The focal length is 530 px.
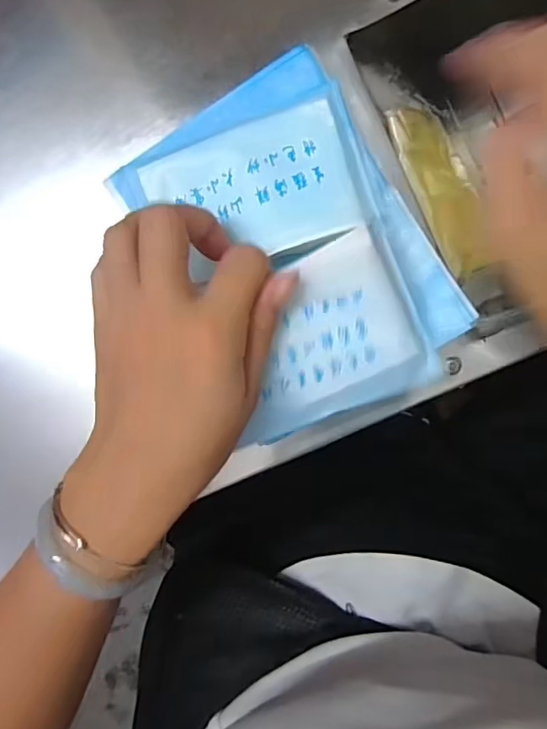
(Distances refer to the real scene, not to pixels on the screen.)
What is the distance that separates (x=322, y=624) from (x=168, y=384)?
230 mm

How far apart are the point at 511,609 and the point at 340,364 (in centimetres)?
22.7

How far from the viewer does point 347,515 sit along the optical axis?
0.490 meters

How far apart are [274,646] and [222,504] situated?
0.122 meters

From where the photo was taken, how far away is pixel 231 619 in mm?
368

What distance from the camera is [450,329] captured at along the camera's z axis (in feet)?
0.848

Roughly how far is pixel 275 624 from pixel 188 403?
0.218 m

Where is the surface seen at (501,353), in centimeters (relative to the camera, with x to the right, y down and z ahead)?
(12.1, -0.6, 28.4)

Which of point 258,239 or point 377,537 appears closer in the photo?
point 258,239

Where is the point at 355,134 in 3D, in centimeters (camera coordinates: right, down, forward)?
(4.0, -11.1, 25.8)

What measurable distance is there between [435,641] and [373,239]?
0.839 ft

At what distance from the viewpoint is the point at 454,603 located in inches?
13.71

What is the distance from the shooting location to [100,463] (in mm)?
225

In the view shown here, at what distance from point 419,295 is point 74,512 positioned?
18.7 centimetres

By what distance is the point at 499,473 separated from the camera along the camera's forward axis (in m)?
0.482

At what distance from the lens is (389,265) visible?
0.250 meters

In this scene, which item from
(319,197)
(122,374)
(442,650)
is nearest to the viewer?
(122,374)

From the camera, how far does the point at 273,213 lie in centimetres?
25.4

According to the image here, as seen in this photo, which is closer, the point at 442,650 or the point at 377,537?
the point at 442,650

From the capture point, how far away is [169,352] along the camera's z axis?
21.8cm

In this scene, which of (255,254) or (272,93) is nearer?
(255,254)

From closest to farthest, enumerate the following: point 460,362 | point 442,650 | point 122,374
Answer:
point 122,374, point 460,362, point 442,650

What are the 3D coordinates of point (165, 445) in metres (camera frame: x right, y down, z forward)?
(-0.044, 0.033, 0.219)
